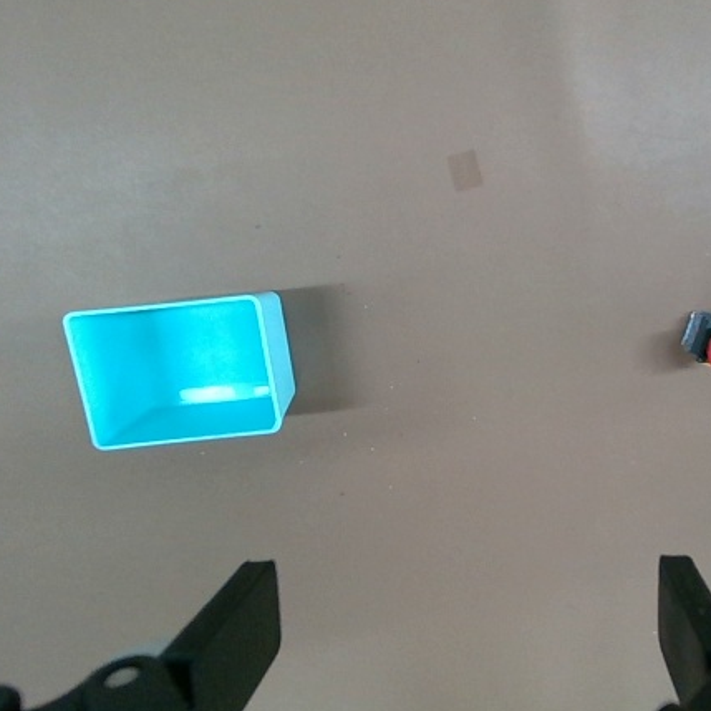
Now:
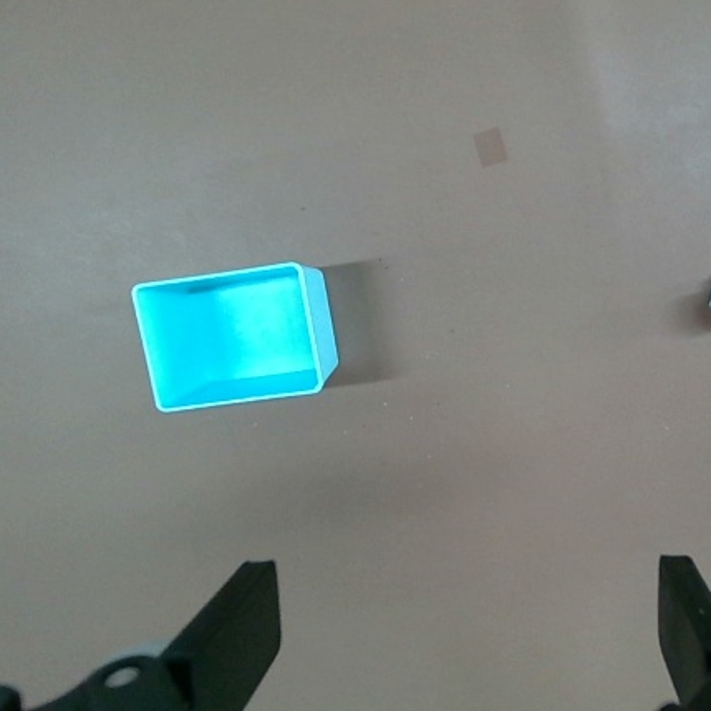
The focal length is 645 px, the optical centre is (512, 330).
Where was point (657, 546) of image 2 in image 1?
[620, 573]
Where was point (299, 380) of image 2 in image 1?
[254, 414]
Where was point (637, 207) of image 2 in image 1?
[615, 242]
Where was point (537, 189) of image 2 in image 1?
[513, 218]
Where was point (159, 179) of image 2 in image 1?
[93, 187]
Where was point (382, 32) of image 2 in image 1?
[350, 38]
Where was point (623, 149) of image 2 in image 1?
[605, 181]
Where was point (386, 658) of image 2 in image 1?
[341, 686]
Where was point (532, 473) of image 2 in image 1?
[496, 505]
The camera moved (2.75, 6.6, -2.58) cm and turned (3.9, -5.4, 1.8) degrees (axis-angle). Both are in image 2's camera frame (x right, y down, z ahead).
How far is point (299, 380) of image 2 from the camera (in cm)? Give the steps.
Same point in image 1: (254, 414)
Lens distortion: small
Without the rotation = (254, 414) rotated by (-3.9, 5.4, -1.8) degrees = (323, 463)
Disparity in y = 463 − 380 = 83 px
Pixels from centre = 463 − 330 = 133 px
Depth = (focal length × move down − pixels from centre × move ahead) / disparity = (645 × 6.6 − 133 × (-2.58)) / 83 = (4257 − (-343.14)) / 83 = 4600.14 / 83 = 55.4 cm
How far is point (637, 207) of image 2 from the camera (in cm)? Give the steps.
Same point in image 1: (615, 242)
Lens distortion: small
Without the rotation = (615, 242) rotated by (-3.9, 5.4, -1.8) degrees = (675, 281)
Disparity in y = 281 − 207 = 74 px
Pixels from centre = 281 − 330 = -49 px
Depth = (focal length × move down − pixels from centre × move ahead) / disparity = (645 × 6.6 − (-49) × (-2.58)) / 74 = (4257 − 126.42) / 74 = 4130.58 / 74 = 55.8 cm
